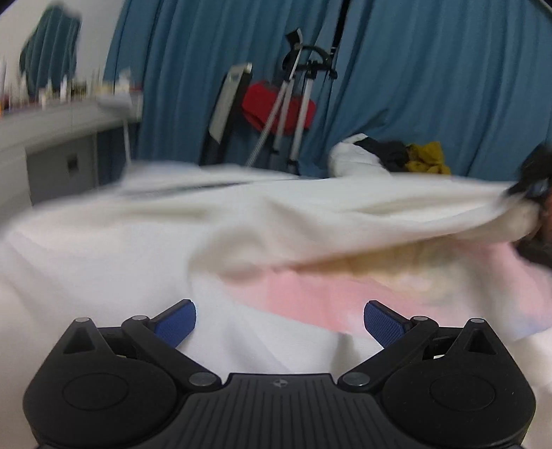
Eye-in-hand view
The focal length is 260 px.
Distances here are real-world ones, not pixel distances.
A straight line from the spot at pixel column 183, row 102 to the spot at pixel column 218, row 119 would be 0.55 meters long.
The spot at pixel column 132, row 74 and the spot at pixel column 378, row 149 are 1.65 meters apart.
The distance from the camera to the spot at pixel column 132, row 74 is 1.42 meters.
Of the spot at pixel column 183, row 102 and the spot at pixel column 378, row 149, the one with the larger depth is the spot at pixel column 183, row 102.
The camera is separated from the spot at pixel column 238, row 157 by 1.52 meters.
